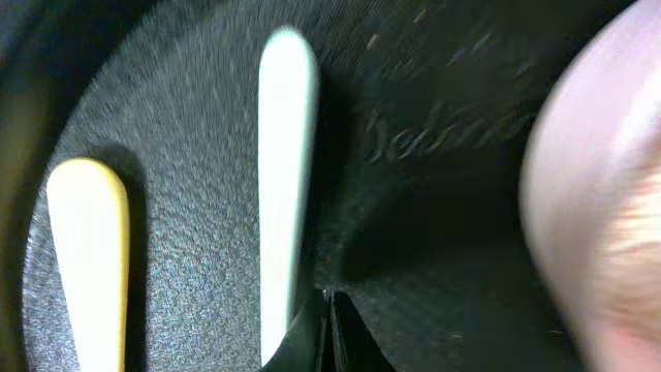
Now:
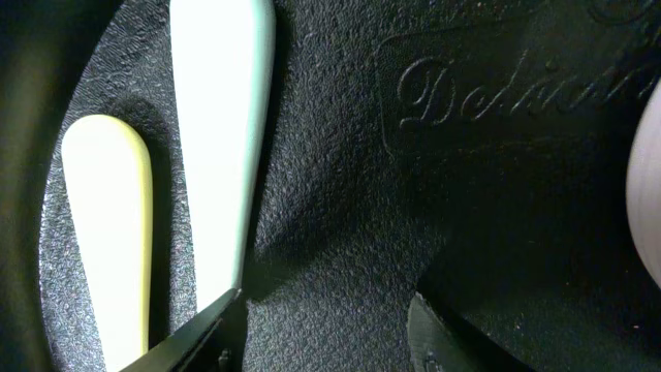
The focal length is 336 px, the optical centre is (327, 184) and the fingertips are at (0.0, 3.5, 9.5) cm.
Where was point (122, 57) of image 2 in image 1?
[103, 111]
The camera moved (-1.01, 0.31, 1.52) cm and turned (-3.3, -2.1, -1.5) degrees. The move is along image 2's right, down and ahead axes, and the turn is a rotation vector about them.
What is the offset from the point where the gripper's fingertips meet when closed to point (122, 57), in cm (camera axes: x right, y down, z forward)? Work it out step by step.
In image 1: (103, 111)
Lens distortion: small
Without the rotation = (103, 111) rotated by (3.3, 2.1, 1.5) degrees = (119, 87)
Disparity in y = 87 − 57 = 30 px
Pixels from centre = 87 − 184 = -97 px
Depth = (focal length × move down − pixels from centre × move ahead) / disparity = (336 × 0.31 − (-97) × 1.52) / 30 = (104.16 − (-147.44)) / 30 = 251.6 / 30 = 8.4 cm
Right of the camera = (x − centre x) × depth / focal length = (122 − 327) × 8.4 / 336 = -5.1 cm
Down from the camera = (y − centre y) × depth / focal length = (57 − 184) × 8.4 / 336 = -3.2 cm
From the fingertips = (right, down, depth) − fingertips = (-5.1, -3.2, 8.4) − (0.0, 3.5, 9.5) = (-5.1, -6.7, -1.1) cm
Between the fingers? no
